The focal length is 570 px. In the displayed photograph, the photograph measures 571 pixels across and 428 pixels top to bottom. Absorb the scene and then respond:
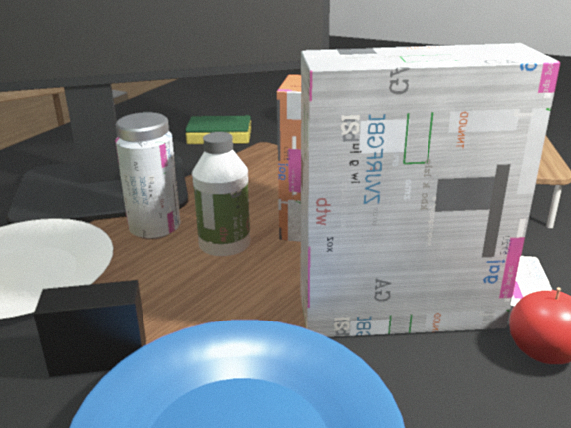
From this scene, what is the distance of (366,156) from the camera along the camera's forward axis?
0.43 meters

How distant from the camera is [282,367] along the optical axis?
46.3 cm

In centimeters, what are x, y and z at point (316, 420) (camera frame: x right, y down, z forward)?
(2.2, 14.9, 42.3)

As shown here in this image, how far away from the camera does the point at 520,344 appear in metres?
0.47

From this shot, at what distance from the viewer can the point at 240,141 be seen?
0.91 metres

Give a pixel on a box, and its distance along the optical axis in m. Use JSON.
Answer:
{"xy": [418, 184], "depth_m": 0.440}

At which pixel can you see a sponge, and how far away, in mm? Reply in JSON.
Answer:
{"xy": [218, 124], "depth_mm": 916}

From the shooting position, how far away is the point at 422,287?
487mm

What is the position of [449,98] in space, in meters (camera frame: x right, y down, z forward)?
(0.117, -0.083, 0.408)

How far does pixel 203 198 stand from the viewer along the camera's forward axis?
1.943ft

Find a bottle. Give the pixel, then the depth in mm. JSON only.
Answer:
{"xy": [221, 198], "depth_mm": 587}

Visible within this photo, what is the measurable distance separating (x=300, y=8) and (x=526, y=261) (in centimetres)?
39.6

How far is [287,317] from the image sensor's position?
53.1 centimetres

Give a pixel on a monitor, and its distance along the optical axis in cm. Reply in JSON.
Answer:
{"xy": [91, 2], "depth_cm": 64.6}

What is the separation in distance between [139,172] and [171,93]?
597mm

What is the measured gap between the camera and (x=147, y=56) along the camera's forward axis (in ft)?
2.26

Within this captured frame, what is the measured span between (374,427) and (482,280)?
16.2cm
